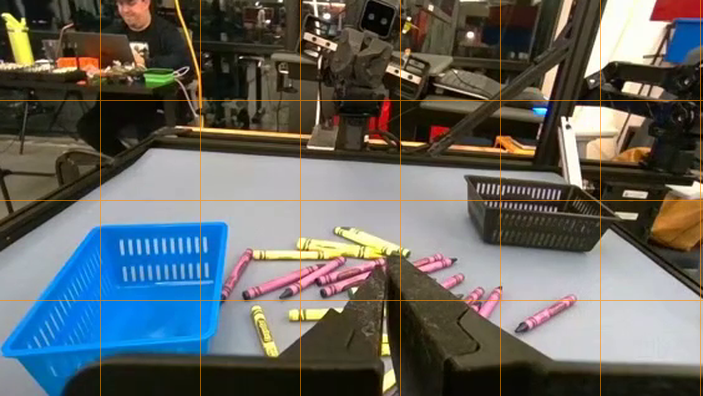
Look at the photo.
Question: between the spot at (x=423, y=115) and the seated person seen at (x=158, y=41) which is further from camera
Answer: seated person seen at (x=158, y=41)

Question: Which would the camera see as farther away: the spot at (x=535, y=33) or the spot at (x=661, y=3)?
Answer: spot at (x=535, y=33)

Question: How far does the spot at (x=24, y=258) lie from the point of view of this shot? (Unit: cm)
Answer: 36.7

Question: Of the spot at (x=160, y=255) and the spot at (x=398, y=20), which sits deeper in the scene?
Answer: spot at (x=398, y=20)

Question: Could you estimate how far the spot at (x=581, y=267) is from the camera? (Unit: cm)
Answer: 46.1

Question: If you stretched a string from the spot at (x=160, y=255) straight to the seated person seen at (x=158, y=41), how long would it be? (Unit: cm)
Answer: 207.5

